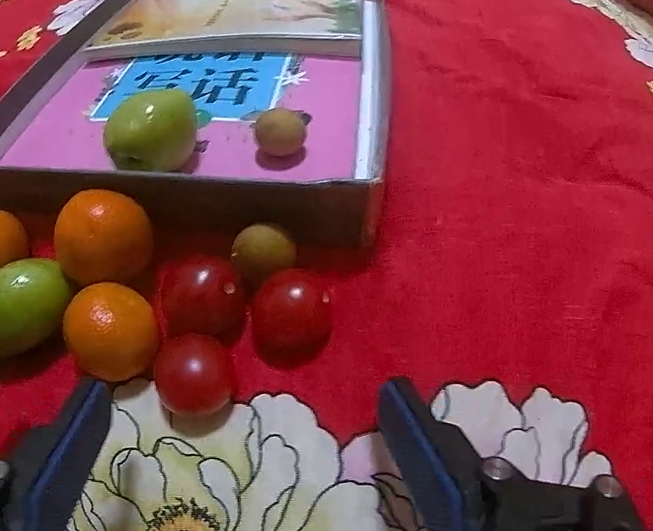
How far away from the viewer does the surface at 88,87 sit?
24.4 centimetres
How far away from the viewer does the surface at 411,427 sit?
9.4 centimetres
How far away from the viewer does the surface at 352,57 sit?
25.8 centimetres
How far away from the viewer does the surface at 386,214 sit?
18.2 centimetres
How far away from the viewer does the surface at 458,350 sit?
14.6 centimetres
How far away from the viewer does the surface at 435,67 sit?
24.7 centimetres
